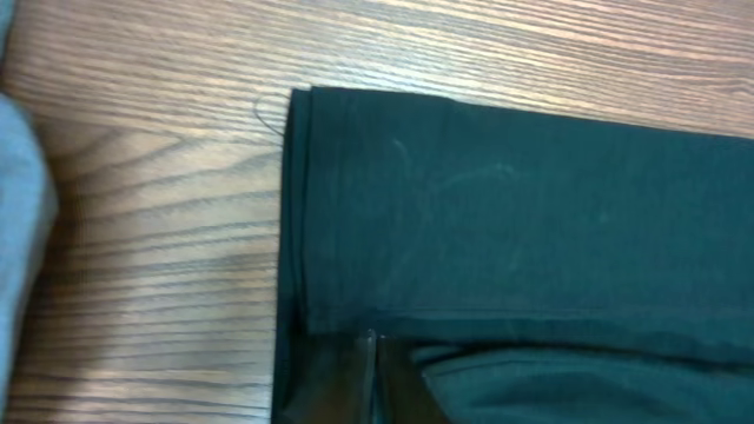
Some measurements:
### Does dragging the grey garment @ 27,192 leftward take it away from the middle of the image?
Yes

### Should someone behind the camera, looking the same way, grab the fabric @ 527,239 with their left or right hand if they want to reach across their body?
Left

